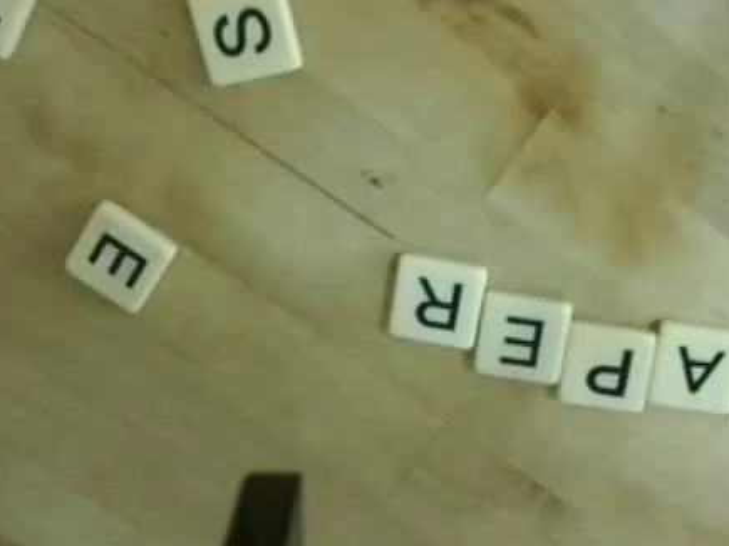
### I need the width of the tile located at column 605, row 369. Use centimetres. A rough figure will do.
The true width of the tile located at column 605, row 369 is 2 centimetres.

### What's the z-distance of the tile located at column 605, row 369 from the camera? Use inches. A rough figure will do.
The tile located at column 605, row 369 lies at roughly 10 inches from the camera.

